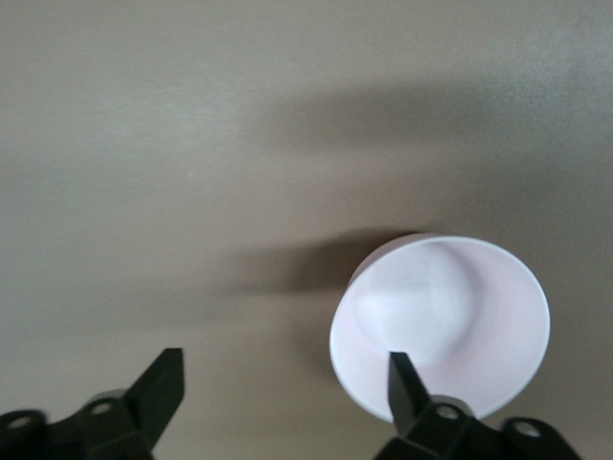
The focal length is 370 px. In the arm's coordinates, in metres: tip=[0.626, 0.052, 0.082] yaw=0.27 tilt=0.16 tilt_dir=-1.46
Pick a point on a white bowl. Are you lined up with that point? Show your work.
White bowl: at (454, 302)
Where the gripper would land: (296, 297)
Gap right in the image ≈ 0.104 m
Gap up in the image ≈ -0.004 m
Image right, in the arm's axes = (cos(yaw), sin(yaw)) = (cos(0.27), sin(0.27)) = (0.964, 0.267)
Image up, in the arm's axes = (-sin(yaw), cos(yaw)) = (-0.267, 0.964)
Move = gap right · image right + gap up · image up = 0.104 · (0.964, 0.267) + (-0.004) · (-0.267, 0.964) = (0.101, 0.024) m
Goal = tip + move = (0.626, 0.052) + (0.101, 0.024) = (0.727, 0.076) m
Distance to move = √(0.101² + 0.024²) = 0.104 m
Lined up (within 0.02 m)? 0.104 ≥ 0.02, so no
